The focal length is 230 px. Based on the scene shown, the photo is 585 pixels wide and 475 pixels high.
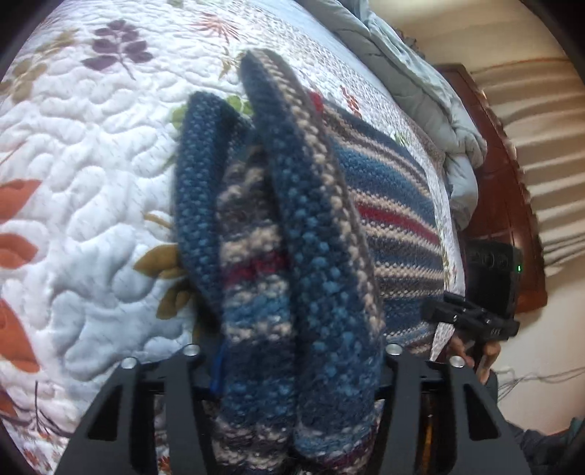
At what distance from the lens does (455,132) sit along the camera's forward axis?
703 millimetres

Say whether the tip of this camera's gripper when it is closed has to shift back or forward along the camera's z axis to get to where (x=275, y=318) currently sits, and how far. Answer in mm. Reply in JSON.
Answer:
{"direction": "back", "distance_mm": 61}

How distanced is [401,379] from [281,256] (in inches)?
2.37

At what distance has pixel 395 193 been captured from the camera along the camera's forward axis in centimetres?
14.6

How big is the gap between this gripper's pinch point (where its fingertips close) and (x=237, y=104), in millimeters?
163

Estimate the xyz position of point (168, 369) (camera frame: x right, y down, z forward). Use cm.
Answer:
(-4.5, 4.3, 6.3)

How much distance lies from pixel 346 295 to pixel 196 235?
66mm

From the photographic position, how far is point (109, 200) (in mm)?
82

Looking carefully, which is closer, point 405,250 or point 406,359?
point 406,359

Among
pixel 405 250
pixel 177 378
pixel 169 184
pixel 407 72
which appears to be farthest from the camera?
pixel 407 72

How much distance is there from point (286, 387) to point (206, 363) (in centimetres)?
3.2

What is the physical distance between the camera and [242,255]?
0.078m

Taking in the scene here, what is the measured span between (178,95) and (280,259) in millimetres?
145

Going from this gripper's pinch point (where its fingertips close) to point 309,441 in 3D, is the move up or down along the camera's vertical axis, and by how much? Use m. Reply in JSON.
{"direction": "down", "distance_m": 0.031}

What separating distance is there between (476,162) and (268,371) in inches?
53.00

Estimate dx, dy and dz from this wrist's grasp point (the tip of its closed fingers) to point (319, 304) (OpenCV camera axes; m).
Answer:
(0.008, -0.018, -0.064)

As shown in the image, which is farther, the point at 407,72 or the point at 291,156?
the point at 407,72

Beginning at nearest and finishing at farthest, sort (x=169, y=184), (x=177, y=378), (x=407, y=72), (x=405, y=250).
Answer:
(x=177, y=378)
(x=169, y=184)
(x=405, y=250)
(x=407, y=72)

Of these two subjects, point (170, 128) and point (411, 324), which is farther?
point (411, 324)

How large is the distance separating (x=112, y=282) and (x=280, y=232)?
0.081 meters

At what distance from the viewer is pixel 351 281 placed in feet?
0.220

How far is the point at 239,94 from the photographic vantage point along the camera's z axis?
0.523 feet

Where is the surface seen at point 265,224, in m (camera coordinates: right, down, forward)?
(-0.009, -0.008, 0.078)

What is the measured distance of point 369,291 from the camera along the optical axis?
6.8 centimetres

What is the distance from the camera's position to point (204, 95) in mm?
107

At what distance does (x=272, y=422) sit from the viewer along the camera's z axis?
0.061 metres

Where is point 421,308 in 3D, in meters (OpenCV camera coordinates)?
(0.102, 0.048, 0.153)
